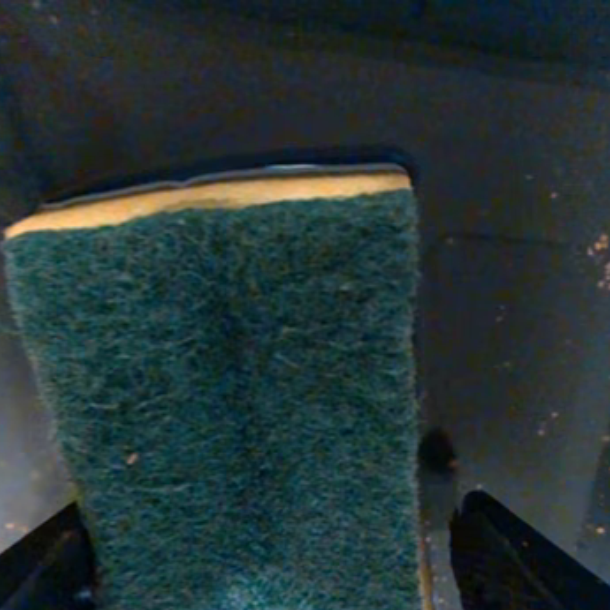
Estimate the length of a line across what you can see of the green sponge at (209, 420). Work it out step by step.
Physical span ≈ 4.7 cm
Edges: (57, 428), (413, 411)
Apparent span = sqrt((413 - 57)^2 + (428 - 411)^2) = 356 px
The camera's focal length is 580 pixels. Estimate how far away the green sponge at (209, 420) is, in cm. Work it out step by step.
Distance from the camera = focal length * physical span / apparent span = 580 * 4.7 / 356 = 7.7 cm
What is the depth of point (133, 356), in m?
0.07
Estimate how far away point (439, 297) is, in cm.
10.1
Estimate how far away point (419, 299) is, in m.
0.10
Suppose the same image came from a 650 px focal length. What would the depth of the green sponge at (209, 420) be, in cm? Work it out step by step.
Distance from the camera = focal length * physical span / apparent span = 650 * 4.7 / 356 = 8.6 cm
